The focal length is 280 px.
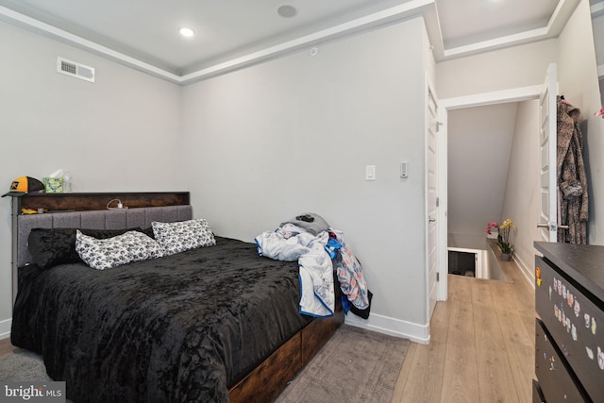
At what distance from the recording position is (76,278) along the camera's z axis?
181 cm

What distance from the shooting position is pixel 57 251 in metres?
2.05

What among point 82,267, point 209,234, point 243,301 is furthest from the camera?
point 209,234

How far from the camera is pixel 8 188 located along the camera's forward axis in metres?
2.24

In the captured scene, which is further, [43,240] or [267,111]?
[267,111]

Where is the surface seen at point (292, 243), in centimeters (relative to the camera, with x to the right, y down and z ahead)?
(-8, 33, 215)

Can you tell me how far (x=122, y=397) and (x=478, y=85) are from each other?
11.7ft

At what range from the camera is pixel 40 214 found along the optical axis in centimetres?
229

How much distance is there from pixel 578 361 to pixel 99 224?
3.23 metres

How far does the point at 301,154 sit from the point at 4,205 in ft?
8.06

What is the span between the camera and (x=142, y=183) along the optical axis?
124 inches

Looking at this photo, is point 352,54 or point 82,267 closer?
point 82,267

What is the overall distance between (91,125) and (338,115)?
7.89ft

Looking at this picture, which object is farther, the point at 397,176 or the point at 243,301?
the point at 397,176

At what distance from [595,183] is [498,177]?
3.09 meters

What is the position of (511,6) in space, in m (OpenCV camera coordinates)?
(1.74, -1.62, 2.31)

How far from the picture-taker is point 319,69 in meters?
2.58

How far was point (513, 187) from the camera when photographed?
438 centimetres

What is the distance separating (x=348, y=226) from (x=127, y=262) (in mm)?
1795

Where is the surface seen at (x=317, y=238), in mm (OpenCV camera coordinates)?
(123, 291, 2207)

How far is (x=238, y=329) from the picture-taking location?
130 cm

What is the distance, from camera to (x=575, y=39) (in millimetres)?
2145

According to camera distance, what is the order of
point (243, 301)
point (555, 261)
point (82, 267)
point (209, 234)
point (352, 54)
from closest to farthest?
point (555, 261) < point (243, 301) < point (82, 267) < point (352, 54) < point (209, 234)
